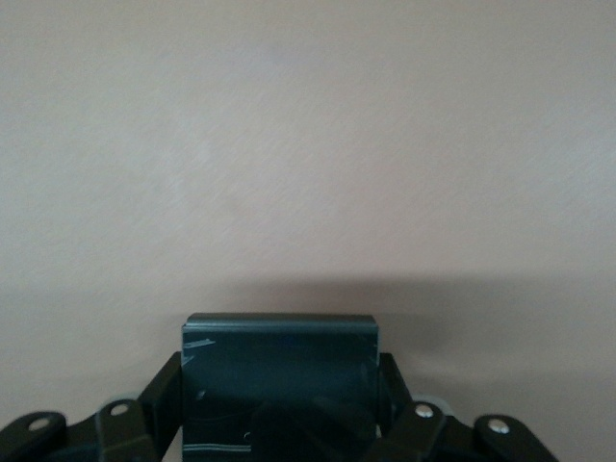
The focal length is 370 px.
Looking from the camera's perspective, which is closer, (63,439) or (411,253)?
(63,439)

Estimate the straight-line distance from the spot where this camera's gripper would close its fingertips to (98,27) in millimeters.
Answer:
172

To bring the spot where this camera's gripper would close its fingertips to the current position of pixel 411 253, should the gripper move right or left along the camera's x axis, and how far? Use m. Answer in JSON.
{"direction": "right", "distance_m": 0.054}

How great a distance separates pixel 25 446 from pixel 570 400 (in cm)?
19.4

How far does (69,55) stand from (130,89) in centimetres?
3.1

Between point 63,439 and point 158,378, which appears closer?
point 63,439

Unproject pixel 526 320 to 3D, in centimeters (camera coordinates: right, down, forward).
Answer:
(9.2, 3.7, 15.8)

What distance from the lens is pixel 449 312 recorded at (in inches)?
6.24

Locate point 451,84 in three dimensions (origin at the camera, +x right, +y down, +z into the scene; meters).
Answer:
(0.061, -0.064, 0.161)

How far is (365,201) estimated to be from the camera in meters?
0.160

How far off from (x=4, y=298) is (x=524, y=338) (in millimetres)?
226

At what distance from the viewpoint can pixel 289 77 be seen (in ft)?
0.532

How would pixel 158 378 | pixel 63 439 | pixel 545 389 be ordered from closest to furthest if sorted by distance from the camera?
pixel 63 439 → pixel 158 378 → pixel 545 389

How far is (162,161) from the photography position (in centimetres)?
16.2

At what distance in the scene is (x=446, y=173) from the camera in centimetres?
16.0

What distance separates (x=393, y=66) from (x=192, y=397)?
0.514 feet

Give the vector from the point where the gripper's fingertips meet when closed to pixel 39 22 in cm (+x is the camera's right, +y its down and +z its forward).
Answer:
(-10.9, -15.3, 0.0)

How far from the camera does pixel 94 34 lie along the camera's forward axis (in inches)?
6.45

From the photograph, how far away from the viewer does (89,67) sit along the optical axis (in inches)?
6.44

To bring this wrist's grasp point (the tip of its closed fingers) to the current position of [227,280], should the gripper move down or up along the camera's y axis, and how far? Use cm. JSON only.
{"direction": "up", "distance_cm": 3.9}

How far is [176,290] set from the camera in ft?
0.528

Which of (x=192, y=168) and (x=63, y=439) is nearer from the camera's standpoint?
(x=63, y=439)

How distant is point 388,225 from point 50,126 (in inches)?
6.10

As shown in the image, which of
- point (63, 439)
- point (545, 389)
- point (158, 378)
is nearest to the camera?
point (63, 439)

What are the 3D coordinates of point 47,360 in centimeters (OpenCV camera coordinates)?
(-11.5, 5.6, 16.1)

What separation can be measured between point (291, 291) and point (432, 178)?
0.255 feet

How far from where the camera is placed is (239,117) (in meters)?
0.162
